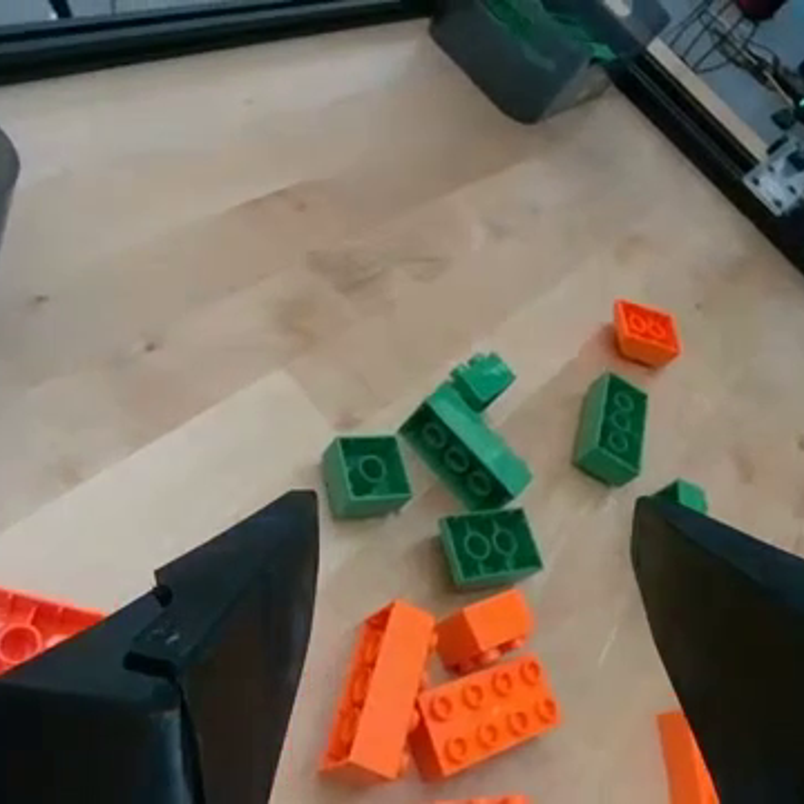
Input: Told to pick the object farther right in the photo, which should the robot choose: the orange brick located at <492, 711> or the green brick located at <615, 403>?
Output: the green brick
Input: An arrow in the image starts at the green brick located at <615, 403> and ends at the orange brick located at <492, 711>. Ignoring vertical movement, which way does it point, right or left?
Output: left
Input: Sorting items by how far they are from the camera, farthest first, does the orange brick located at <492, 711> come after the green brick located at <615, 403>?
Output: yes
